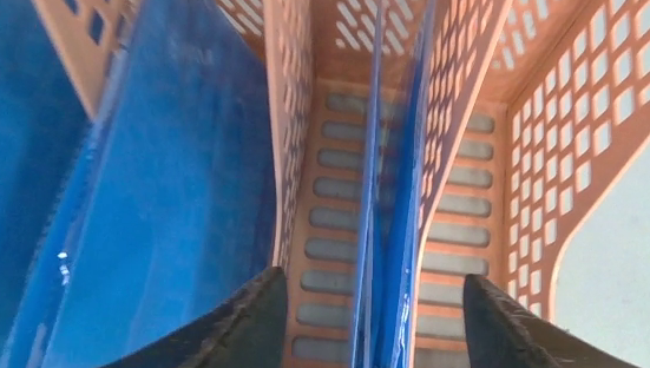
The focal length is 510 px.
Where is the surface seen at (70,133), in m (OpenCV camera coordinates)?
(-0.138, -0.027, 0.296)

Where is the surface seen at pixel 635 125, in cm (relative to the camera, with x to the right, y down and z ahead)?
(13.9, -2.7, 21.6)

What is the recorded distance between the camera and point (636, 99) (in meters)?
0.22

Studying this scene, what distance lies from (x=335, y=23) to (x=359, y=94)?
0.266ft

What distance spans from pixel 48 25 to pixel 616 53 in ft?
0.81

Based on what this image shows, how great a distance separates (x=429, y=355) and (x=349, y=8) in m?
0.24

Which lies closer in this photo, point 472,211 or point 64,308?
point 64,308

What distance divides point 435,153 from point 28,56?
21.1 centimetres

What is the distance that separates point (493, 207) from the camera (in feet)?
1.25

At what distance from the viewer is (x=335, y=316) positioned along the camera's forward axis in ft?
1.18

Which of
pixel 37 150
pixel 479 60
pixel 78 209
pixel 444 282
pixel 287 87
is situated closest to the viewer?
pixel 479 60

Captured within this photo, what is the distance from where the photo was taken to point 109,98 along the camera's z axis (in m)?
0.23

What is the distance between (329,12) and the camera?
33.5 centimetres

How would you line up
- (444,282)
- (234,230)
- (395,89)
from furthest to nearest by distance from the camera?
(395,89) → (444,282) → (234,230)

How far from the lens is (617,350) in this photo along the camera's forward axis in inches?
13.87

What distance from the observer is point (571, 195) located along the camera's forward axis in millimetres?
271

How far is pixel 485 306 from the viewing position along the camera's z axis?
10.9 centimetres

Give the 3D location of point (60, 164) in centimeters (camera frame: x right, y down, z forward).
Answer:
(-14.2, -1.0, 29.2)

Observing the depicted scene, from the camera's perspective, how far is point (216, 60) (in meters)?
0.31

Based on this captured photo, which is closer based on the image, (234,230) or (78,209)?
(78,209)

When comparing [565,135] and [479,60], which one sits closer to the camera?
[479,60]

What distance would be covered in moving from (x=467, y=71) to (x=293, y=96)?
0.10m

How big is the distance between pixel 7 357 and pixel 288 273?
0.19 meters
